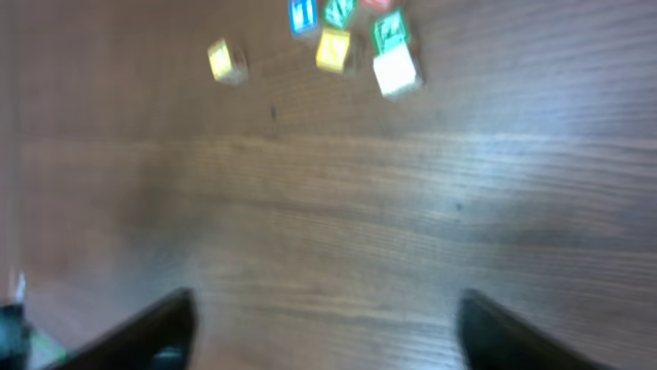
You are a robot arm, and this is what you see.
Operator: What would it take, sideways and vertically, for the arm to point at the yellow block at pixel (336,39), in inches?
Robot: 0.3 inches right and 2.6 inches up
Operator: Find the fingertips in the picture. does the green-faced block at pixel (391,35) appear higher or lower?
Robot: higher
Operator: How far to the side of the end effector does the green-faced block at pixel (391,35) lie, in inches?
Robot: 2.1 inches right
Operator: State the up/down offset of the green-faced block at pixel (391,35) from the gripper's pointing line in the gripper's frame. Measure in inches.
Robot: 2.7 inches up
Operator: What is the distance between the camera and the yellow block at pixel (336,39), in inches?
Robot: 11.8 inches
